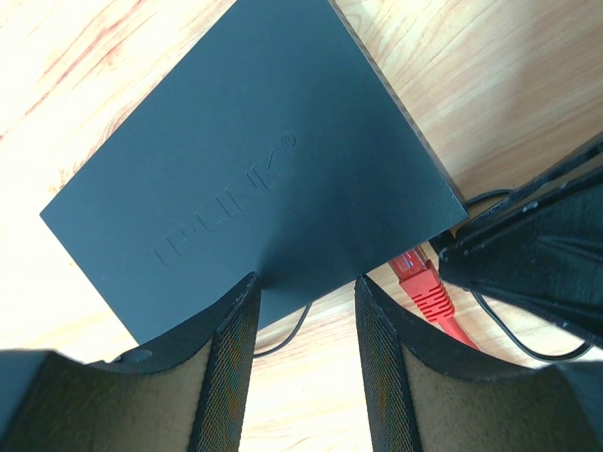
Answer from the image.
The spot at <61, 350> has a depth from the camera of 25.2 cm.
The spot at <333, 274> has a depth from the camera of 14.1 cm.
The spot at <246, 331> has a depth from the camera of 11.2 cm.
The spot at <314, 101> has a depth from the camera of 12.3 cm.
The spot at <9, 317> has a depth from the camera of 25.8 cm.
